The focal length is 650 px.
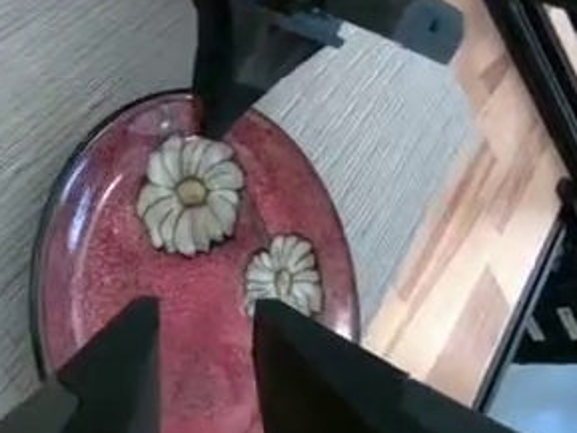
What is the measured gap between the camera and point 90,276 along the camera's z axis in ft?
0.952

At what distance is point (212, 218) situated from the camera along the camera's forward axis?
34.8 centimetres

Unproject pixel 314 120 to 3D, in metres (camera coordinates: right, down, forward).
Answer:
(0.015, -0.064, 0.442)

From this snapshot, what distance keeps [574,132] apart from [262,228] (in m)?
0.463

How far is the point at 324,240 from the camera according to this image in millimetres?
392

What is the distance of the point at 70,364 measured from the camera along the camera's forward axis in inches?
2.98

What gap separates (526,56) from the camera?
0.688 metres

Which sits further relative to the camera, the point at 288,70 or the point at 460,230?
the point at 460,230

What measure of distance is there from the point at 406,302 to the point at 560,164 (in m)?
0.329

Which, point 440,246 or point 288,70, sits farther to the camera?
point 440,246

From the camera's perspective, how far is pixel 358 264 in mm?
446

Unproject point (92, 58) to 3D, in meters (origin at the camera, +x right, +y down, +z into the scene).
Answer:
(-0.100, -0.081, 0.319)

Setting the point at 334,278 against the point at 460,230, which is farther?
the point at 460,230

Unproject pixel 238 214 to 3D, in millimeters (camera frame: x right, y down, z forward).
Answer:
(-29, -1, 362)

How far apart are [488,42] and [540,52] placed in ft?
0.222

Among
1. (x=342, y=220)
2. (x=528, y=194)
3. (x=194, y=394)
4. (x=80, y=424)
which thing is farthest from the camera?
(x=528, y=194)

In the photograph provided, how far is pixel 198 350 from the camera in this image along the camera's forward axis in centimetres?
32.9

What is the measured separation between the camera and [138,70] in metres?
0.339

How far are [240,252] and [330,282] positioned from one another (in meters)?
0.063

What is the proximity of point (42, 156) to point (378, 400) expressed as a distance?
25.3cm

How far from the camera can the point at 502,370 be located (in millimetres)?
553

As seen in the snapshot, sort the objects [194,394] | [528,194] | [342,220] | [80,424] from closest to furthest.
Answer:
[80,424], [194,394], [342,220], [528,194]

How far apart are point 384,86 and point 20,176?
31.4cm
